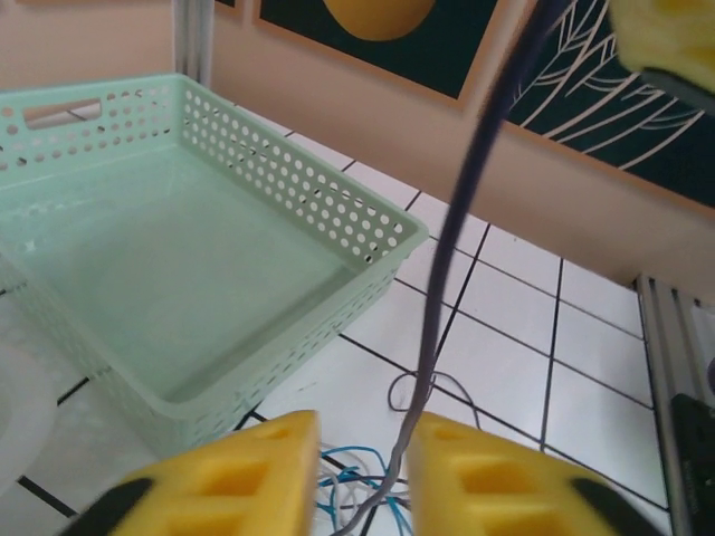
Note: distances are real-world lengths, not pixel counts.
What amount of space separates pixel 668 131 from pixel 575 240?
0.543ft

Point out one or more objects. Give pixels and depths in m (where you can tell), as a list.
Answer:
- dark cable (447, 258)
- pale green basket (313, 190): 0.426 m

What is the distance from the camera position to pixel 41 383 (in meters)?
0.171

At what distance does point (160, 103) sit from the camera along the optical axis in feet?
1.546

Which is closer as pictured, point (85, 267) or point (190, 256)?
point (85, 267)

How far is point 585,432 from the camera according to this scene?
360mm

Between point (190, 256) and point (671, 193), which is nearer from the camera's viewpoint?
point (190, 256)

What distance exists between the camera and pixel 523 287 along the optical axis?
1.607ft

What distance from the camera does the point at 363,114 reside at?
636mm

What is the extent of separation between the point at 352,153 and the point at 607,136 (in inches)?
13.43

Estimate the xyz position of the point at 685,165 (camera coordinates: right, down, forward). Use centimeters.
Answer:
(38.1, -12.1, 50.5)

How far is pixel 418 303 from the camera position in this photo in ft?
1.392

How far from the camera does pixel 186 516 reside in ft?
0.193

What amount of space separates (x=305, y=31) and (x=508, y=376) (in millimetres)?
522

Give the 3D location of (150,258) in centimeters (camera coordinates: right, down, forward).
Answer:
(-17.5, -1.0, 37.5)

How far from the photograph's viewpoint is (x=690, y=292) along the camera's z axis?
570 mm

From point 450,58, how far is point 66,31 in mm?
458

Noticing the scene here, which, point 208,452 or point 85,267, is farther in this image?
point 85,267
